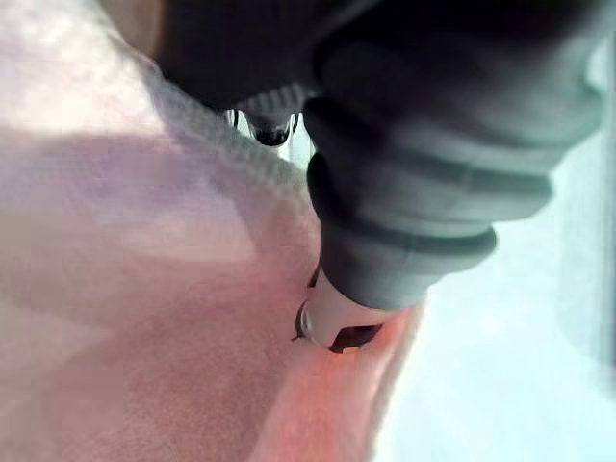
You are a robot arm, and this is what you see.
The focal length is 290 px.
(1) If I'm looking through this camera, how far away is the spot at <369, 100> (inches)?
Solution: 2.4 inches, roughly.
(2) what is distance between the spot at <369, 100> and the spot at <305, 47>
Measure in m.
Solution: It comes to 0.020 metres.
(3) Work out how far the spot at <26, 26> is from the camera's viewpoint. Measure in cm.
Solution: The depth is 11.1 centimetres.
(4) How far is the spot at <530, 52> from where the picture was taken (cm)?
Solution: Approximately 4.5 centimetres.
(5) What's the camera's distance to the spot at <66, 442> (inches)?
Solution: Close to 3.8 inches.
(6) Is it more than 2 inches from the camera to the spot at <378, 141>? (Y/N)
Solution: Y
